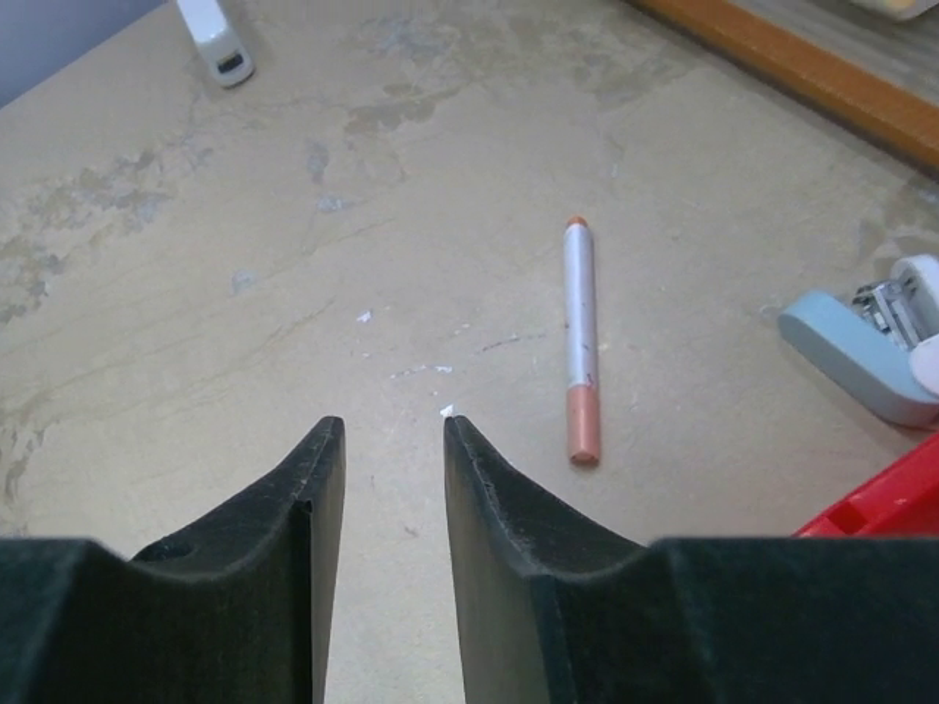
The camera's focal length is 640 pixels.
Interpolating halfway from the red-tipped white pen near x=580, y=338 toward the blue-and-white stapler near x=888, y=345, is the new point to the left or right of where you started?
Right
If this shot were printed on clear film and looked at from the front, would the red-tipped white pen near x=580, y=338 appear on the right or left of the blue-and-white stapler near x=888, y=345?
Left
